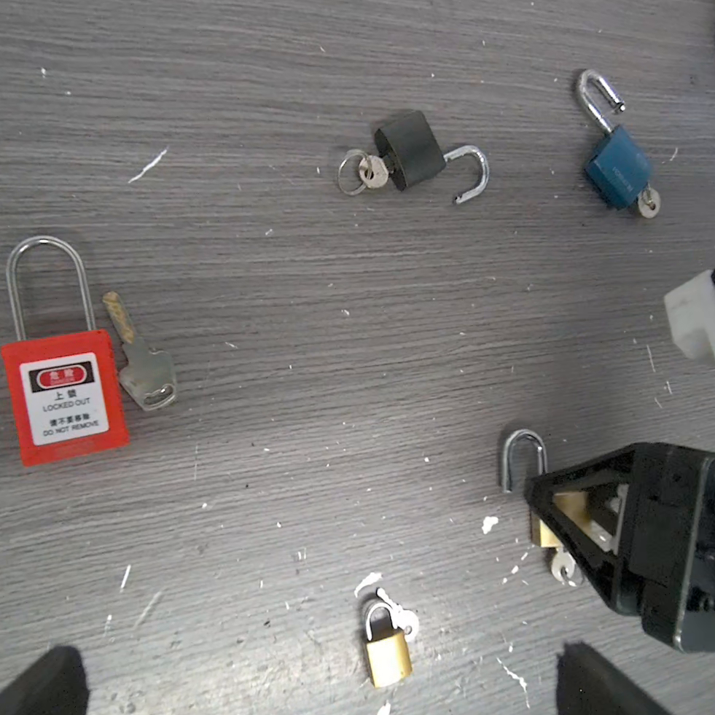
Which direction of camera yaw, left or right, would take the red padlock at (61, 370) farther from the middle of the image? Right
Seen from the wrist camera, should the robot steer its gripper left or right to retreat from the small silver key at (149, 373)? Right
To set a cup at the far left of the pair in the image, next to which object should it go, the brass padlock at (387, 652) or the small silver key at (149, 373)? The small silver key
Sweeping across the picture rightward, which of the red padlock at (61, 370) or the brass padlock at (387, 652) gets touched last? The brass padlock
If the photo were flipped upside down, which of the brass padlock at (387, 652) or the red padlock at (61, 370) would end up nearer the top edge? The brass padlock
